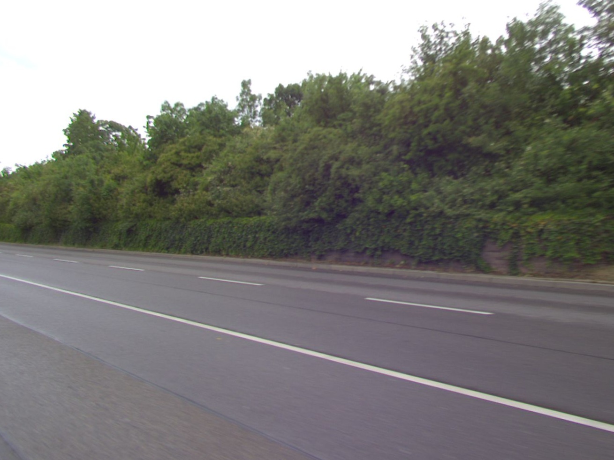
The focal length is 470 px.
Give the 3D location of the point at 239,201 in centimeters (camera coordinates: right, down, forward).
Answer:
(-268, -111, 1904)

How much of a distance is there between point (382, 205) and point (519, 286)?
4836mm

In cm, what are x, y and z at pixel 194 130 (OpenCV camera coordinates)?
(-701, -613, 3007)

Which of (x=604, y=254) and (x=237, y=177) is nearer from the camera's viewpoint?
(x=604, y=254)

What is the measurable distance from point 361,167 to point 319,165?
59.0 inches

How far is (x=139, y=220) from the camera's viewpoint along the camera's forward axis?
82.3 feet

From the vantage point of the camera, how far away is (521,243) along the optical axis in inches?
419

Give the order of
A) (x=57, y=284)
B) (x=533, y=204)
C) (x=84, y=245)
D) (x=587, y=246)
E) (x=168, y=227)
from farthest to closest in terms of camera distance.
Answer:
(x=84, y=245) → (x=168, y=227) → (x=57, y=284) → (x=533, y=204) → (x=587, y=246)

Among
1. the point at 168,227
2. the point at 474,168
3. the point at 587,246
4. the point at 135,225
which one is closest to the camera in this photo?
the point at 587,246

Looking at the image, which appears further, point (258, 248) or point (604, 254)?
point (258, 248)

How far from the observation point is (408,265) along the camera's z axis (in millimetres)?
12792

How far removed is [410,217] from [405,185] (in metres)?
1.29

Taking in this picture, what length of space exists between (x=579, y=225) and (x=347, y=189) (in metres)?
6.85

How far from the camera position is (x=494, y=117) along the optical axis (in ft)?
40.3

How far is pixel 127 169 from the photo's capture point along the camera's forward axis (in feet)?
112

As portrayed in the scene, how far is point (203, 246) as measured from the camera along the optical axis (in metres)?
20.2

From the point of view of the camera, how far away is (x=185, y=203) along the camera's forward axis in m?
22.0

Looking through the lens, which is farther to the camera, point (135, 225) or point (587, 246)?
point (135, 225)

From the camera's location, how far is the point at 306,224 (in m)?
15.5

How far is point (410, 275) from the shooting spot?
12.0m

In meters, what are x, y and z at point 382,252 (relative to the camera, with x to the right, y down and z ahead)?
(2.22, 0.65, 13.54)

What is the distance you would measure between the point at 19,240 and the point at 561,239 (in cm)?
4111

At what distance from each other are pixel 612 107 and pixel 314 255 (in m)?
9.31
